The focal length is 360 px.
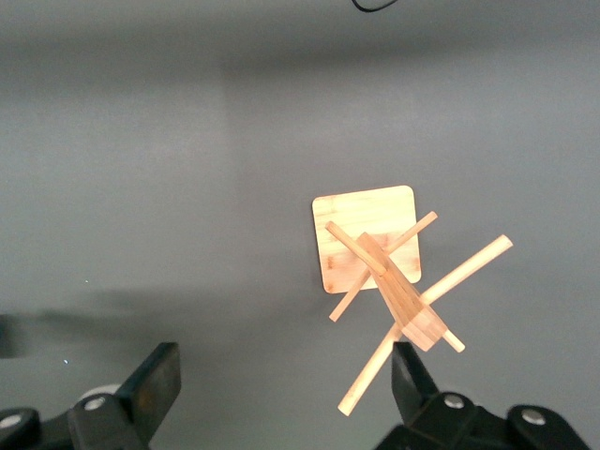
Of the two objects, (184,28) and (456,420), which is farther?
(184,28)

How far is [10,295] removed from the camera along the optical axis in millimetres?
629

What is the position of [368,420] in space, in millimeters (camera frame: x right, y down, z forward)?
(118, 346, 642)

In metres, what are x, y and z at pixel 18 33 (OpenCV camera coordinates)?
(-0.449, -0.305, 0.569)

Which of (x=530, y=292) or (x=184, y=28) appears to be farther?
(x=530, y=292)

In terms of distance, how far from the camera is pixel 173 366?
0.484 ft

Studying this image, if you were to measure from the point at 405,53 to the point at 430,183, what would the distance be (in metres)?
0.20

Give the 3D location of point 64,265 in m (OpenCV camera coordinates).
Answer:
(-0.410, 0.068, 0.619)

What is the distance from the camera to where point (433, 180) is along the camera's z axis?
1.909 feet

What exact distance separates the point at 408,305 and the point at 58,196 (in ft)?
1.96

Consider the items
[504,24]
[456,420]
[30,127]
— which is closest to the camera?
[456,420]

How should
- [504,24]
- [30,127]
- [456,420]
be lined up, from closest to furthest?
1. [456,420]
2. [504,24]
3. [30,127]

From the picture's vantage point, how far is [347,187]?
587 millimetres

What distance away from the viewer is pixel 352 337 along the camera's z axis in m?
0.62

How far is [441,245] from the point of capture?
596 millimetres

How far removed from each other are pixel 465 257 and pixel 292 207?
0.30 meters

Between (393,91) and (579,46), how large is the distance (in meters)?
0.29

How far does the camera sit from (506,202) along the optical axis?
0.58 metres

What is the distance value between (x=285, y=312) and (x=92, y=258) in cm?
34.3

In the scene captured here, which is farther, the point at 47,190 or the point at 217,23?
the point at 47,190

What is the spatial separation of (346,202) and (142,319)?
1.322 feet

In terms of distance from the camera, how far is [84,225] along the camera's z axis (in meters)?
0.61

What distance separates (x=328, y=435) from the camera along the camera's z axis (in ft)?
2.12
